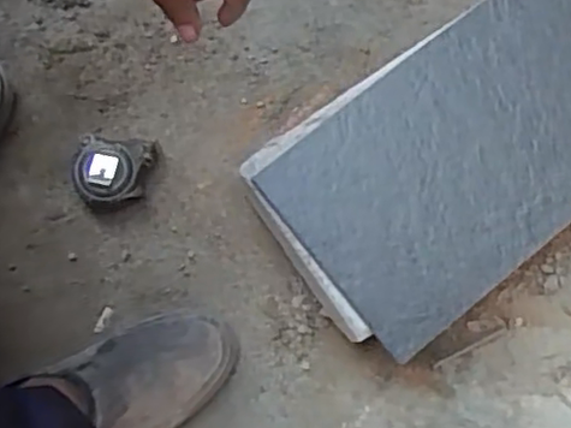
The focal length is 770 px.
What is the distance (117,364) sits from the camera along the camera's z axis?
715 millimetres

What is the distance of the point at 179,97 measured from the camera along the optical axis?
2.694ft

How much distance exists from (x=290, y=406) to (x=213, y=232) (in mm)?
191

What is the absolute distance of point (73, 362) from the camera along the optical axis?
713 mm

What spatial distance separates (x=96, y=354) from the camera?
2.365 ft

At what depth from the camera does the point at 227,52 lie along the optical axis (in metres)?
0.835

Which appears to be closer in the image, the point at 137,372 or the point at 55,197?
the point at 137,372

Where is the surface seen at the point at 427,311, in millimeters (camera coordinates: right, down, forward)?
(129, 89, 720)

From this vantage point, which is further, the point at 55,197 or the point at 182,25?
the point at 55,197

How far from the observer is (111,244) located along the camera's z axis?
0.799m

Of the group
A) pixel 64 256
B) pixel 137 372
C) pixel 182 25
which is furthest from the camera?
pixel 64 256

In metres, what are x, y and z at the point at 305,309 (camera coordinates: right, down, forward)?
(0.020, 0.098, 0.802)

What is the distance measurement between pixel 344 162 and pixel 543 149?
0.634 ft

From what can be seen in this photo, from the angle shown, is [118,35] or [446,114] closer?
[446,114]

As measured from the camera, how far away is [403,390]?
791 mm

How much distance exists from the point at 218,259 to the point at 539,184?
32.4cm

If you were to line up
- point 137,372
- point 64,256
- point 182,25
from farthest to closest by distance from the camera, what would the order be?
1. point 64,256
2. point 137,372
3. point 182,25

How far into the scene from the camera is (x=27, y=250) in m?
0.794

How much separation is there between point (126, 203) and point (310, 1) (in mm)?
304

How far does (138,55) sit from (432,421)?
488mm

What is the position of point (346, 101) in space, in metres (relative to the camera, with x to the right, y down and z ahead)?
(0.059, -0.109, 0.750)

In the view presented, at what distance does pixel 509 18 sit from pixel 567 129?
0.125 m

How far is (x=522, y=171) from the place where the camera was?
748 millimetres
